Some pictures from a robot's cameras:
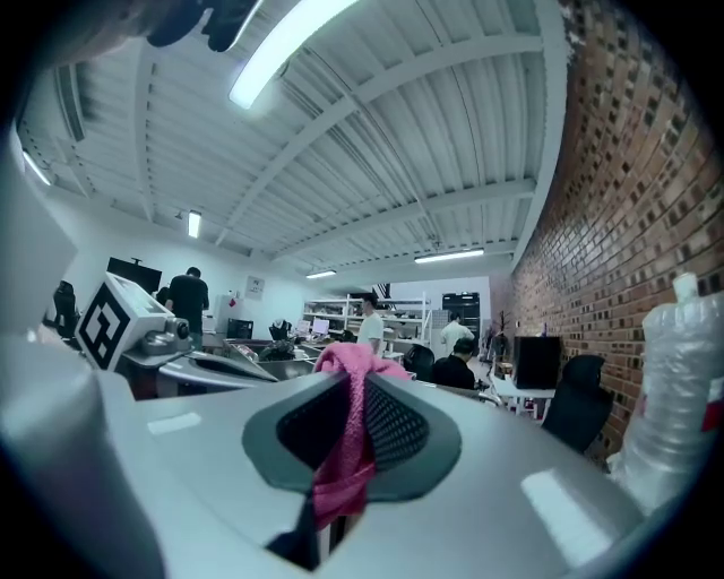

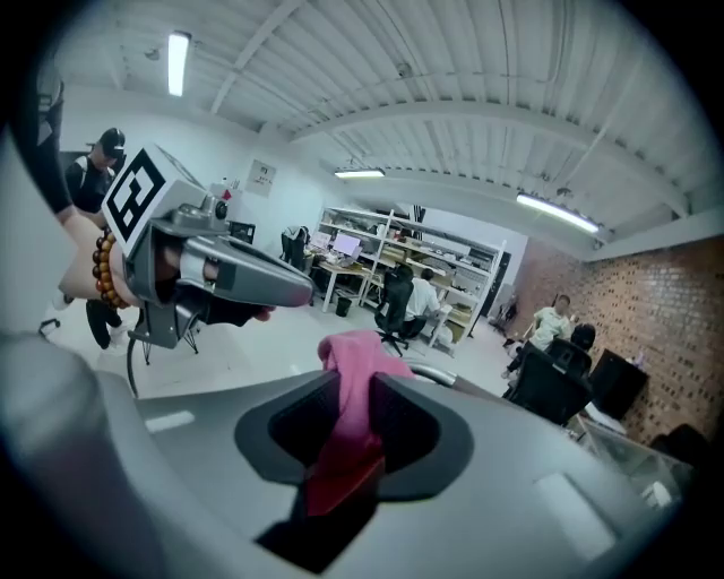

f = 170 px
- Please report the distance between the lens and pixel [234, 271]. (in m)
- 0.108 m
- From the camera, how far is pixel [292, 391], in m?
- 0.064 m
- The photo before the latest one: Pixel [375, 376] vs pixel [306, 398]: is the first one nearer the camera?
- No
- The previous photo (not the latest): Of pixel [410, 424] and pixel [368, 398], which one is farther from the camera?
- Pixel [368, 398]
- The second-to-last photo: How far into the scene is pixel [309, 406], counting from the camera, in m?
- 0.066 m
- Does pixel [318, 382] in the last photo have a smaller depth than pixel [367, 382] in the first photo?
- Yes
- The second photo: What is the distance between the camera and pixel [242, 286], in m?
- 0.114 m
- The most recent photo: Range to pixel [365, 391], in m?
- 0.093 m
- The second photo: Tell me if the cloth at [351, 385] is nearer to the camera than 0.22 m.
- Yes
